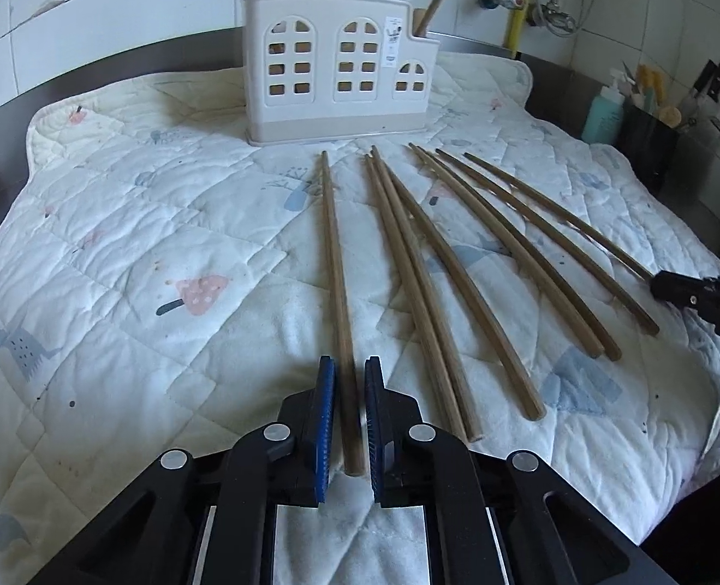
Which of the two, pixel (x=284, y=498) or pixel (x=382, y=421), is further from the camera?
Pixel (x=382, y=421).
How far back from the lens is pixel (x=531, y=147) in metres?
0.347 m.
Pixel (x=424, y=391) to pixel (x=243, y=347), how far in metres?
0.075 m.
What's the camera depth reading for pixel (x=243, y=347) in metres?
0.133 m.
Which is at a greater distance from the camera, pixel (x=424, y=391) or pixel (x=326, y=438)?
Pixel (x=424, y=391).
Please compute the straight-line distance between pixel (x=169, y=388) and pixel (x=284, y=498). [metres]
0.079 m.
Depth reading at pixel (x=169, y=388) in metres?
0.115 m.
